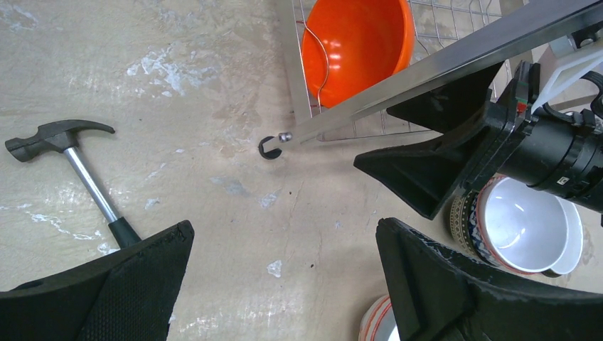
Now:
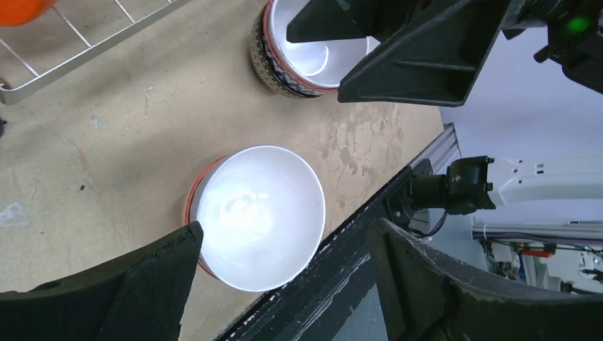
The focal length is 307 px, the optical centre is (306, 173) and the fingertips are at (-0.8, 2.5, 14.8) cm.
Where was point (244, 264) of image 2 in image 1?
out of view
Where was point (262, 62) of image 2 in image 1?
[461, 224]
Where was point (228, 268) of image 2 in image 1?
out of view
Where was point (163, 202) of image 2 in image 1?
[349, 298]
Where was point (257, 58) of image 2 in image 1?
[458, 219]
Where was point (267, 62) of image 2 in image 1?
[467, 226]
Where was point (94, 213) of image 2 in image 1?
[309, 286]
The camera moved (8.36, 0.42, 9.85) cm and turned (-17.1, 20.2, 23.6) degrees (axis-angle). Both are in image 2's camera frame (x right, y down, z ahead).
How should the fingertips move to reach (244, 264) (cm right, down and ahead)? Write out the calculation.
Same point in image 1: out of view, so can't triangulate
Depth ≈ 26.9 cm
Right of the camera = (x − centre x) × depth ÷ focal length = (244 − 306) × 26.9 ÷ 307 = -5.4 cm
Down from the camera = (y − centre y) × depth ÷ focal length = (264 − 173) × 26.9 ÷ 307 = 8.0 cm
Offset = (right, down, depth) − fingertips = (-5.4, 8.0, 26.9) − (-0.8, 2.5, 14.8) = (-4.6, 5.5, 12.1) cm
Would closing now pinch that exact spot? no
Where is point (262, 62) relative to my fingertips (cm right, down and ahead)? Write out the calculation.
Same point in image 1: (461, 224)
Lens distortion: small
With the camera's turn undone = (461, 224) rotated by (17.1, -20.2, -23.6) degrees = (334, 93)
Parallax in x = 334 − 262 = 72 px
Pixels from centre = 334 − 306 = 28 px
Depth = (focal length × move right − pixels from centre × move ahead) ÷ parallax = (307 × 8.36 − 28 × 9.85) ÷ 72 = (2566.52 − 275.8) ÷ 72 = 2290.72 ÷ 72 = 31.8 cm
Right of the camera = (x − centre x) × depth ÷ focal length = (262 − 306) × 31.8 ÷ 307 = -4.6 cm
Down from the camera = (y − centre y) × depth ÷ focal length = (62 − 173) × 31.8 ÷ 307 = -11.5 cm
Offset = (right, down, depth) − fingertips = (-4.6, -11.5, 31.8) − (-0.8, 2.5, 14.8) = (-3.8, -14.0, 17.0) cm
Would closing now pinch that exact spot? no
